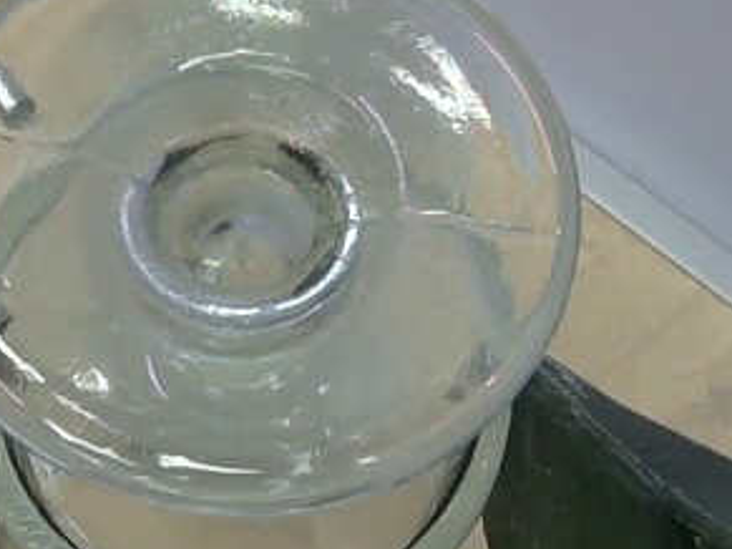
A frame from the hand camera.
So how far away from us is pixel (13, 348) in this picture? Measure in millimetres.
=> ~84 mm
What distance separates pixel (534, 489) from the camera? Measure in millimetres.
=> ~119 mm
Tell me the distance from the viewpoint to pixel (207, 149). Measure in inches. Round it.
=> ~4 in
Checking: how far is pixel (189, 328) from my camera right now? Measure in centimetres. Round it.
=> ~9 cm
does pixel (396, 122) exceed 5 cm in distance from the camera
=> Yes
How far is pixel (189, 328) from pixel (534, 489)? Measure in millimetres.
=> ~52 mm
